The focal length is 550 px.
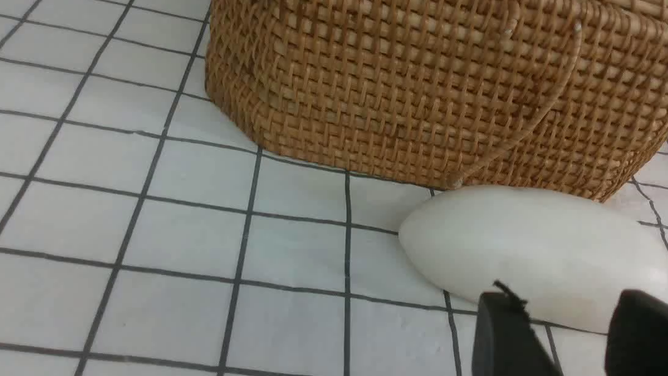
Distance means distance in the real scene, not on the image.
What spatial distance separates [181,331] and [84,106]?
5.59 inches

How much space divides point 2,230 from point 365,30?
169mm

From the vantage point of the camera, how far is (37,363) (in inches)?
7.69

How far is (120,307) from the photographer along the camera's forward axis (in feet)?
0.712

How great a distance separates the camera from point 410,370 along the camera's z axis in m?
0.227

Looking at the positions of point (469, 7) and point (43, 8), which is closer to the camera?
point (469, 7)

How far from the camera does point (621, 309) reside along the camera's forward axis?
0.365ft

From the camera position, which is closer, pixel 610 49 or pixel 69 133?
pixel 610 49

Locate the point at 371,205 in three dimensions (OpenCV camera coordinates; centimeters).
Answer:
(2.0, 0.9, 28.8)

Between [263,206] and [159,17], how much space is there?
0.575 ft

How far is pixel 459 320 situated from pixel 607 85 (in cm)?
12.4

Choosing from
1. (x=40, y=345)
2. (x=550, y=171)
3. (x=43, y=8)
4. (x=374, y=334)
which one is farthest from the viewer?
(x=43, y=8)

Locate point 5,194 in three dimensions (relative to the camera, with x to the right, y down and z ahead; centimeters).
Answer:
(-14.0, 0.3, 24.2)

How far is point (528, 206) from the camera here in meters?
0.244

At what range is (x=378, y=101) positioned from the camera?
0.834 feet

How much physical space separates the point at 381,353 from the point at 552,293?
80 mm

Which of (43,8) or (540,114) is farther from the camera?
(43,8)

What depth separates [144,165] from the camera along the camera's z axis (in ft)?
0.893

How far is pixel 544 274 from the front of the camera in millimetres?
237

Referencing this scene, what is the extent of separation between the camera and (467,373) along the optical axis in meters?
0.232

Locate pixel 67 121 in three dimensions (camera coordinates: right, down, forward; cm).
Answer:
(-13.3, -3.3, 28.2)

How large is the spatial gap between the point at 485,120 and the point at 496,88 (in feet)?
0.060

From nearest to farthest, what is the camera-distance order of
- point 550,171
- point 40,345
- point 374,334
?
point 40,345 < point 374,334 < point 550,171
